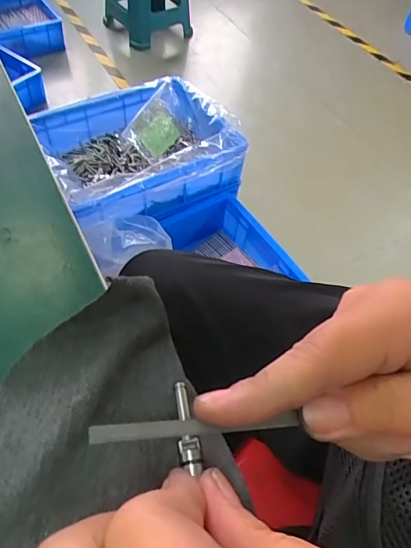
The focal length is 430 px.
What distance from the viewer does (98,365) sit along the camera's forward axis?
0.487ft

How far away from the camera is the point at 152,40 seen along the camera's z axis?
1.390m

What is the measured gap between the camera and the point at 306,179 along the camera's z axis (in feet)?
4.436

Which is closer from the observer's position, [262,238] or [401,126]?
[262,238]

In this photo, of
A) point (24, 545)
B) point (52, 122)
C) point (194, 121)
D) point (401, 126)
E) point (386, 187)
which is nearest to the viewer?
point (24, 545)

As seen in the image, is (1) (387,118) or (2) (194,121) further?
(1) (387,118)

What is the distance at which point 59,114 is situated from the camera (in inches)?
33.71

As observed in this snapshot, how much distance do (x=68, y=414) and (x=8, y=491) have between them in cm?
2.6

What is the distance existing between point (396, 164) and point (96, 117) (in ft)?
3.093

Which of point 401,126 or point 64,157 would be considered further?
point 401,126

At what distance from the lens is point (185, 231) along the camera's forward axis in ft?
3.112

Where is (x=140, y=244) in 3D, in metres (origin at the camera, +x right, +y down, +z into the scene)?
(-0.104, -0.048, 0.695)

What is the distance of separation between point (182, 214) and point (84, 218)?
231mm

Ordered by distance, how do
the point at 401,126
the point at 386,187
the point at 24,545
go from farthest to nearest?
the point at 401,126, the point at 386,187, the point at 24,545

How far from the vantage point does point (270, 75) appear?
1.514 metres

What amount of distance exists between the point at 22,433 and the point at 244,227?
0.797 m

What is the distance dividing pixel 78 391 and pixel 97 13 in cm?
158.6

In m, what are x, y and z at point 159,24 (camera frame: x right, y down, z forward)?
(-0.153, -0.837, 1.449)

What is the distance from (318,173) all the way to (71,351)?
132.7cm

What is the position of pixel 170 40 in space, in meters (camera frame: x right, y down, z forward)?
(-0.122, -0.814, 1.507)

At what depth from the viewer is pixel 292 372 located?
137 mm

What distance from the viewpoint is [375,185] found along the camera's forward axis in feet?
4.232

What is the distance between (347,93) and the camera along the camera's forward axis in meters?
1.496
